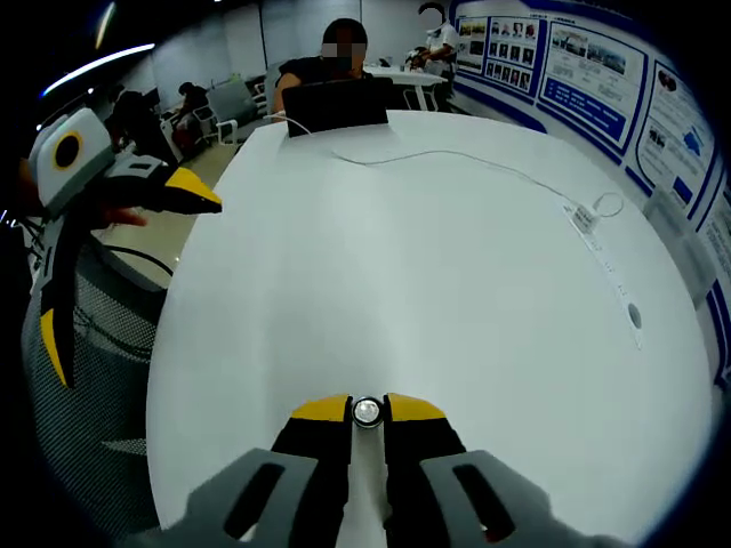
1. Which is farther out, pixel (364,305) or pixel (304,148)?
Pixel (304,148), I'd say.
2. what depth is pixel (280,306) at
Its depth is about 198 mm.
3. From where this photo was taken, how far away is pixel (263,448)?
It's 129 mm away.
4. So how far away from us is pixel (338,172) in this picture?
Maybe 324 mm.
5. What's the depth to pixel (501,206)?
Close to 282 mm.
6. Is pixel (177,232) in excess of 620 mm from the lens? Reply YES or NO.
YES
